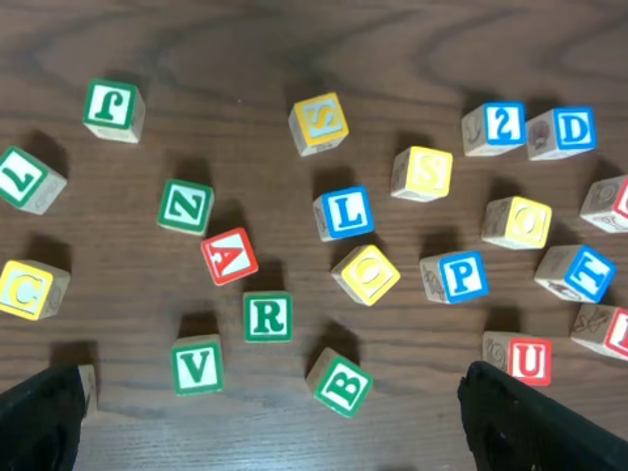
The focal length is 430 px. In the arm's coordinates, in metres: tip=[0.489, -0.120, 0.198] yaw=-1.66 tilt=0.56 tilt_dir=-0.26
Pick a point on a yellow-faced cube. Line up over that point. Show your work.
Yellow-faced cube: pixel (365, 274)
Spot straight below the gripper: (234, 313)
Error right in the picture: about 0.083 m
Error up in the picture: about 0.028 m
Picture right, in the arm's axes = (cos(yaw), sin(yaw)) = (cos(-1.66), sin(-1.66)) = (-0.089, -0.996)
Picture up, in the arm's axes = (-sin(yaw), cos(yaw)) = (0.996, -0.089)
Move = error right * picture right + error up * picture up = 0.083 * (-0.089, -0.996) + 0.028 * (0.996, -0.089) = (0.021, -0.085) m
New position = tip + move = (0.489, -0.120) + (0.021, -0.085) = (0.510, -0.205) m
Distance to move = sqrt(0.021^2 + (-0.085)^2) = 0.088 m
Lined up already (within 0.02 m)? 0.088 >= 0.02, so no
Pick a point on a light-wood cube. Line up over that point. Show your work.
Light-wood cube: pixel (610, 331)
Spot straight below the gripper: (234, 313)
Error right in the picture: about 0.255 m
Error up in the picture: about -0.009 m
Picture right, in the arm's axes = (cos(yaw), sin(yaw)) = (cos(-1.66), sin(-1.66)) = (-0.089, -0.996)
Picture up, in the arm's axes = (-sin(yaw), cos(yaw)) = (0.996, -0.089)
Move = error right * picture right + error up * picture up = 0.255 * (-0.089, -0.996) + (-0.009) * (0.996, -0.089) = (-0.032, -0.253) m
New position = tip + move = (0.489, -0.120) + (-0.032, -0.253) = (0.457, -0.373) m
Distance to move = sqrt((-0.032)^2 + (-0.253)^2) = 0.255 m
Lined up already (within 0.02 m)? 0.255 >= 0.02, so no
